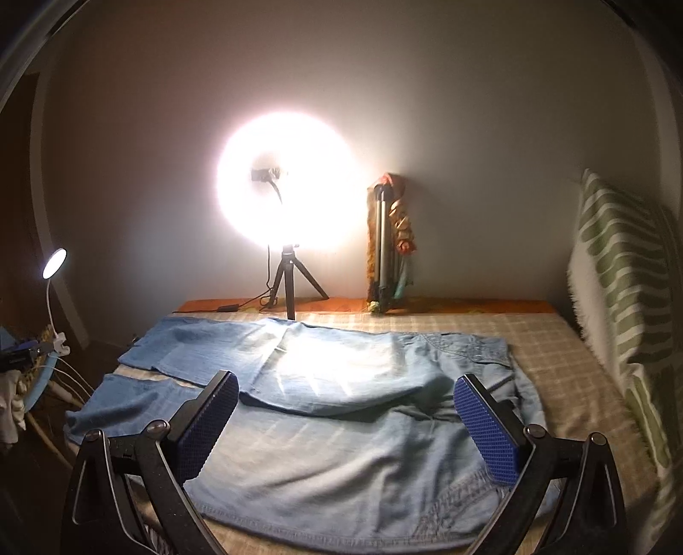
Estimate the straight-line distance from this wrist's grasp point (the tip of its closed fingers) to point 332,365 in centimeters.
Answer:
35.7

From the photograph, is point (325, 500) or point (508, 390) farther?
point (508, 390)

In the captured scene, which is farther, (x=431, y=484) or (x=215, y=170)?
(x=215, y=170)

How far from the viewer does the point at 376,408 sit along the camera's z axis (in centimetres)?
37.2

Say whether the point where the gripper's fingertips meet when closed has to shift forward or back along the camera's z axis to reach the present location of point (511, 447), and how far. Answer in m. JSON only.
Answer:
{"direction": "back", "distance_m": 0.070}

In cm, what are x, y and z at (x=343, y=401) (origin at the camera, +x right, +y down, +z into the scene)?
(0.1, 16.4, 38.1)

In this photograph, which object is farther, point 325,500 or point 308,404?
point 308,404

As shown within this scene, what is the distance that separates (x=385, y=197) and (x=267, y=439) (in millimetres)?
496

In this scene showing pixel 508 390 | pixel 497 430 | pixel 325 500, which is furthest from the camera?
pixel 508 390

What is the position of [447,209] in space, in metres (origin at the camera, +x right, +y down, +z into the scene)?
(0.242, -0.195, 0.557)

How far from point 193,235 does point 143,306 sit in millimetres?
447

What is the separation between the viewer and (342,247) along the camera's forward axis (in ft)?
2.085

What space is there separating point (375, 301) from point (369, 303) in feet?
0.096

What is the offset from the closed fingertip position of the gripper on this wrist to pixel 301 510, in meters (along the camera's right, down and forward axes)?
(-0.052, 0.229, 0.111)

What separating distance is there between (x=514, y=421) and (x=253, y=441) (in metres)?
0.373

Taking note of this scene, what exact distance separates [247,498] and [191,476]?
0.289 metres

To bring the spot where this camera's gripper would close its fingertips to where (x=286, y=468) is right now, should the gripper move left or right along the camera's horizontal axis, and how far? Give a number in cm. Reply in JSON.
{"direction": "left", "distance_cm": 7.8}

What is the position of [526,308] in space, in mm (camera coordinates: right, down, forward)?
(498, 38, 589)

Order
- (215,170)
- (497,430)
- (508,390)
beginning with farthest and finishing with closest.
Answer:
(215,170) → (508,390) → (497,430)

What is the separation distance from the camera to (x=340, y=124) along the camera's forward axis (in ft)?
1.623

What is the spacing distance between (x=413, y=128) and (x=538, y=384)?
1.910ft

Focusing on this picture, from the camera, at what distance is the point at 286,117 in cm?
42.1

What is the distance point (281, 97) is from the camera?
0.470 m

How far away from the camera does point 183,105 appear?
0.474m

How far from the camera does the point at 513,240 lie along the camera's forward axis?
1.842 ft

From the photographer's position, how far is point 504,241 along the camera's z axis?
22.34 inches

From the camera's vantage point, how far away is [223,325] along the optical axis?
610mm
